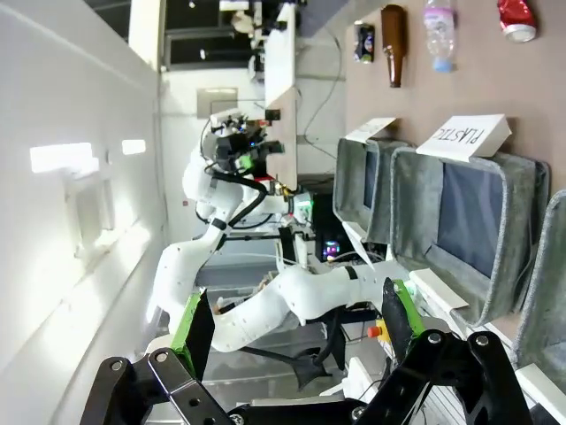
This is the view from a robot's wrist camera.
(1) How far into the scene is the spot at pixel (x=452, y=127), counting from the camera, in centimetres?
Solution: 40.6
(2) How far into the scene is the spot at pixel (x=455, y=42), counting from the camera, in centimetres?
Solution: 43.9
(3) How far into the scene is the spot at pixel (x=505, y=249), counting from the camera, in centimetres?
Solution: 29.8
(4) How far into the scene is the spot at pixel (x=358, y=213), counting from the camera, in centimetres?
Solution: 76.5
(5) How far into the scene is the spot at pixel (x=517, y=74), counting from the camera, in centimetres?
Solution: 31.5
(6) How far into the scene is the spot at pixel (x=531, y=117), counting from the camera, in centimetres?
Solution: 30.8
